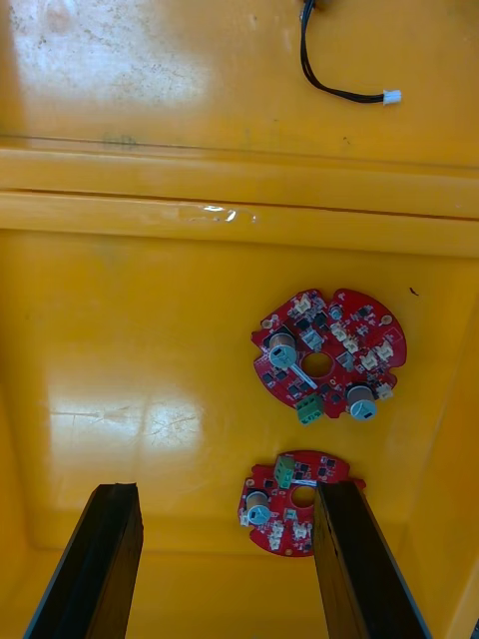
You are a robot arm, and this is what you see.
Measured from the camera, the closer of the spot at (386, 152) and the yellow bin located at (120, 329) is the spot at (386, 152).
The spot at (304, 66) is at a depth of 19 cm.
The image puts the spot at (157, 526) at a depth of 31 cm.
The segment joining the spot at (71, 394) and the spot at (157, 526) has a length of 13 cm.
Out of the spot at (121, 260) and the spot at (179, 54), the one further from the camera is the spot at (121, 260).
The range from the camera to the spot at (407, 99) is 20 cm.
